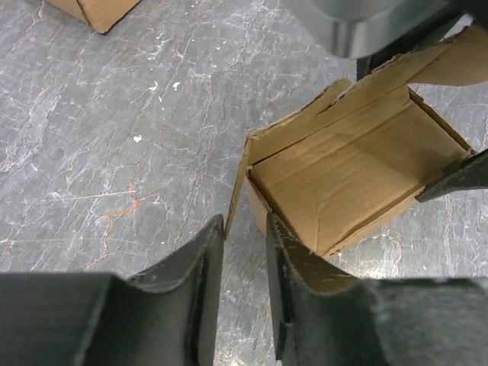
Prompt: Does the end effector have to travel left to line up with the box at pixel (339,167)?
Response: No.

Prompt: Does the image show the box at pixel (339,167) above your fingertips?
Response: Yes.

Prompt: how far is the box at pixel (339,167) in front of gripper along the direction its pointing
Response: 0.029 m from the fingertips.

